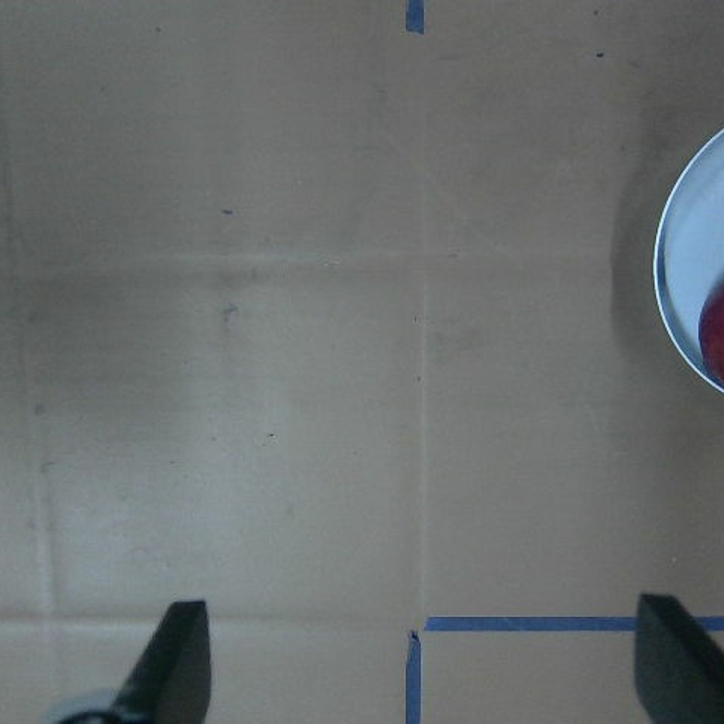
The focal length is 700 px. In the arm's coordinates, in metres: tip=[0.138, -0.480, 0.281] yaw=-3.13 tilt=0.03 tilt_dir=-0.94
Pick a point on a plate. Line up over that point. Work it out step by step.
Plate: at (717, 230)
Spot straight below the gripper: (397, 419)
Offset right in the picture ≈ 0.192 m
Offset up in the picture ≈ 0.113 m
Picture right, in the arm's axes = (cos(yaw), sin(yaw)) = (cos(-3.13), sin(-3.13)) = (-1.000, -0.012)
Picture up, in the arm's axes = (-sin(yaw), cos(yaw)) = (0.012, -1.000)
Move = offset right × picture right + offset up × picture up = 0.192 × (-1.000, -0.012) + 0.113 × (0.012, -1.000) = (-0.191, -0.115) m
Target = tip + move = (0.138, -0.480) + (-0.191, -0.115) = (-0.053, -0.595) m
Length of the move = √((-0.191)² + (-0.115)²) = 0.223 m
Already lined up (within 0.02 m)? 0.223 ≥ 0.02, so no
